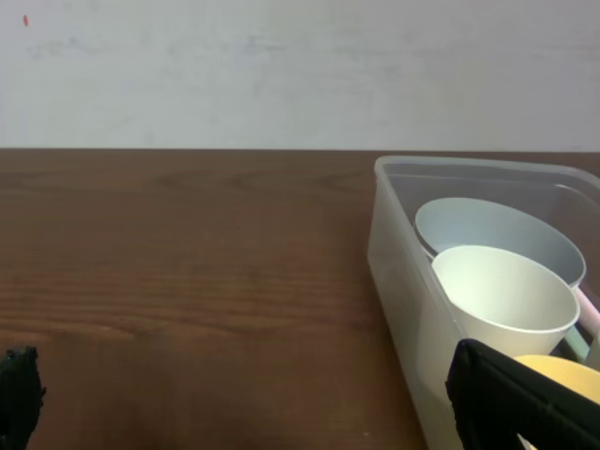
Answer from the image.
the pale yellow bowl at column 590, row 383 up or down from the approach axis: down
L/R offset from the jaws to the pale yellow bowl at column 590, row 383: 162 millimeters to the right
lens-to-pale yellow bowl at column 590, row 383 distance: 193 millimeters
